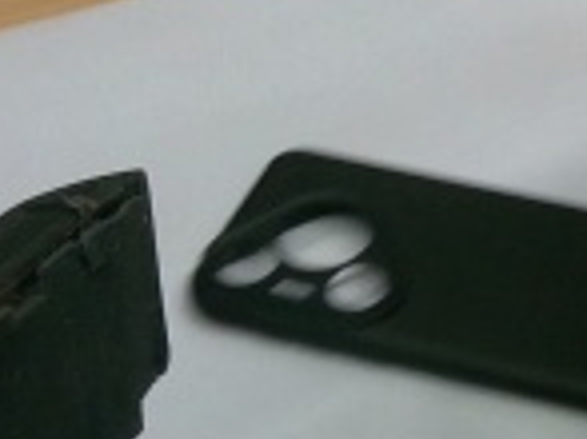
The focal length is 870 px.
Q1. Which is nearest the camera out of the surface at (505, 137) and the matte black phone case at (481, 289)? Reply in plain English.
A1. From the camera's viewpoint, the closer of the surface at (505, 137) and the matte black phone case at (481, 289) is the matte black phone case at (481, 289).

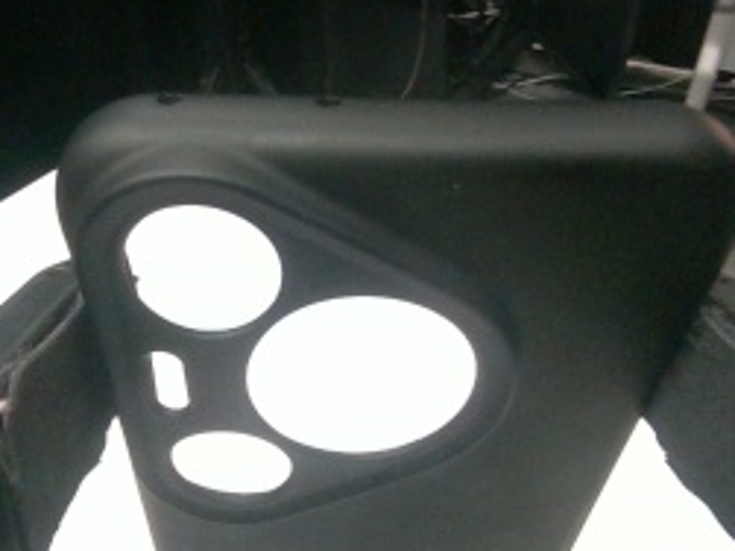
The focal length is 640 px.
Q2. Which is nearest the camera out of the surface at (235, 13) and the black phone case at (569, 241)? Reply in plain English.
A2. From the camera's viewpoint, the closer of the surface at (235, 13) and the black phone case at (569, 241) is the black phone case at (569, 241).

